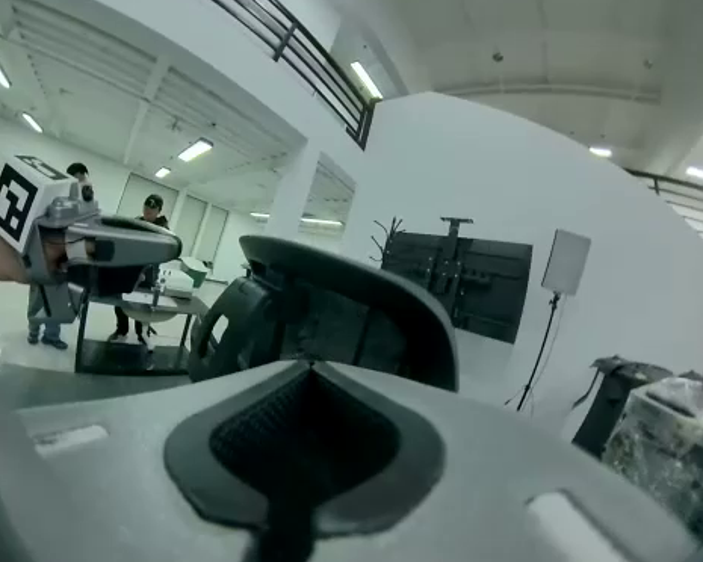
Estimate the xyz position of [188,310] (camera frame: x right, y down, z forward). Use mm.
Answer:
(-1261, 273, 1526)

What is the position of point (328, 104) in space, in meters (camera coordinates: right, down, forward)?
(-0.204, -2.058, 2.198)

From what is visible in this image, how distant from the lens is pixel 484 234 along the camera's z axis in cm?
182.2

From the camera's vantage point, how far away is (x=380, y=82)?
426.6cm

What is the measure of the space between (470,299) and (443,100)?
2243 mm

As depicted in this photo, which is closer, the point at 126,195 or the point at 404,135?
the point at 404,135

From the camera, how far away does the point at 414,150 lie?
7.390 ft

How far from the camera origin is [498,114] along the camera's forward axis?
1.812 m

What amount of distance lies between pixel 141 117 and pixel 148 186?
11.909 feet

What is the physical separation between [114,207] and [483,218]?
7.154 metres

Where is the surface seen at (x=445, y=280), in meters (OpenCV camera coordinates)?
(0.694, 0.005, 1.681)

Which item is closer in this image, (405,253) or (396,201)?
(405,253)

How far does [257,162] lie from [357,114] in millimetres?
1674

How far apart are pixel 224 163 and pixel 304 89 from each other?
2.344 meters

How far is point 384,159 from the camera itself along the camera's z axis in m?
2.451

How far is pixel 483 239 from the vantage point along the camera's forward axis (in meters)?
1.824

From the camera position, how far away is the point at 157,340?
2.021 metres

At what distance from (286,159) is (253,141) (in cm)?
51.0

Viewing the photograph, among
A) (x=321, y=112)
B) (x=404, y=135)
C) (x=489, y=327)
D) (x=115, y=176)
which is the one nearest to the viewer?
(x=489, y=327)

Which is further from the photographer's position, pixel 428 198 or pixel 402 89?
pixel 402 89

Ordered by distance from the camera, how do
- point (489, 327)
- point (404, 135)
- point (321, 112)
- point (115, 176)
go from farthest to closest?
point (115, 176) → point (404, 135) → point (321, 112) → point (489, 327)

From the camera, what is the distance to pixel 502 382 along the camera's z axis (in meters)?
1.530

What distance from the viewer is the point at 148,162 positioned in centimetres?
318.4
